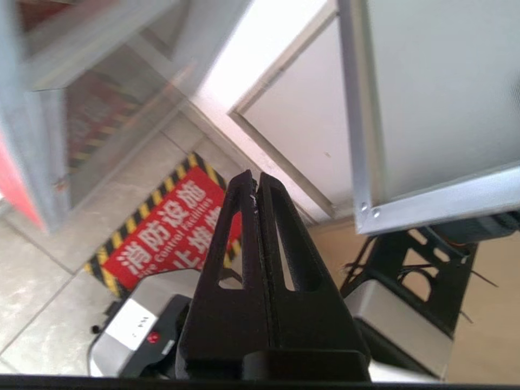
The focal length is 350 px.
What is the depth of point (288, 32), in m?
0.922
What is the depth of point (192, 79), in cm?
107.5
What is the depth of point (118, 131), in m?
0.790
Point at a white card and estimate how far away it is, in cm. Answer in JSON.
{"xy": [130, 325], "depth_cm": 95.1}
